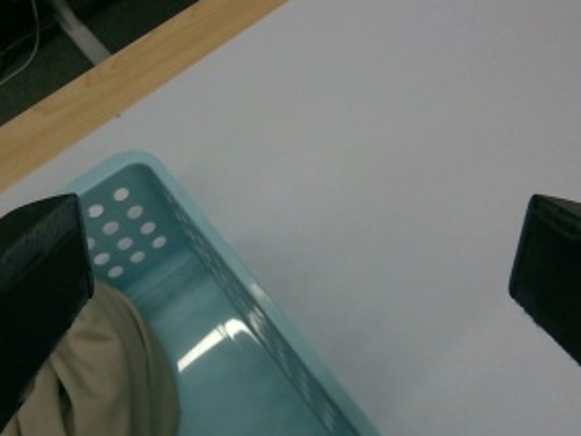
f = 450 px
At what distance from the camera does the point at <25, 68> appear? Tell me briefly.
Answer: About 150cm from the camera.
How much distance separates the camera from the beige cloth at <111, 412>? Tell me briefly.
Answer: Maybe 17cm.
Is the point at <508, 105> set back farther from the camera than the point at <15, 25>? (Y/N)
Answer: N
